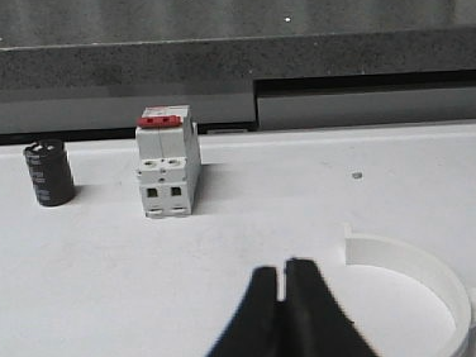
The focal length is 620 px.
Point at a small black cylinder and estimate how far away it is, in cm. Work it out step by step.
Pixel: (46, 156)
Edge pixels: (42, 141), (57, 204)
Size in pixels = sqrt((57 - 42)^2 + (204 - 141)^2) = 65 px
Physical size ≈ 5.1 cm
Depth = focal length * physical size / size in pixels = 620 * 5.1 / 65 = 48.6 cm
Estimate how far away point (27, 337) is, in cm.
37.0
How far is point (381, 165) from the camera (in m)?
0.522
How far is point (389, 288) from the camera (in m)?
0.389
